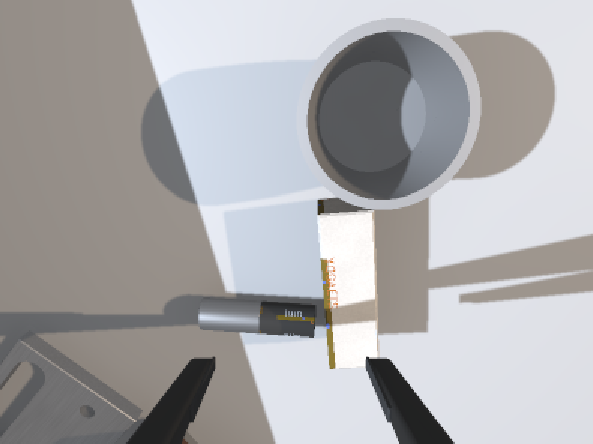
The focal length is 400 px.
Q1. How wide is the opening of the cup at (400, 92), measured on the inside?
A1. 45 millimeters

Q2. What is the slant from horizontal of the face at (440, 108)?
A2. 83 degrees

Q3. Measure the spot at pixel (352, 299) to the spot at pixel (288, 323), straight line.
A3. 34 millimeters

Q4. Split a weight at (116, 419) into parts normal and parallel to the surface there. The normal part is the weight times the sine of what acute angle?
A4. 89 degrees

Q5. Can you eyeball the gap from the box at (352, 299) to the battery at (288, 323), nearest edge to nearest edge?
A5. 4 millimeters

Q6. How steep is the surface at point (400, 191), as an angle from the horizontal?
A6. 87 degrees

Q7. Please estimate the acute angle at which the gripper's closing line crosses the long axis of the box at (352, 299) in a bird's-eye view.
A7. 84 degrees

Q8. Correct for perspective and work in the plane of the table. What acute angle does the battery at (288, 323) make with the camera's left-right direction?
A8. 3 degrees

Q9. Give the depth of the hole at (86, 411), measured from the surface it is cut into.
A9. 4 millimeters

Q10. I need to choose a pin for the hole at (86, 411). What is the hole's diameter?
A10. 8 millimeters

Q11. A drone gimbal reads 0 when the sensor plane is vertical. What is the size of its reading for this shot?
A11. 75 degrees

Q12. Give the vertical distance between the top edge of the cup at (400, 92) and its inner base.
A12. 35 millimeters

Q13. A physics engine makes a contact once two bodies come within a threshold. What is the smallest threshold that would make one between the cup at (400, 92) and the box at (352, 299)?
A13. 5 millimeters

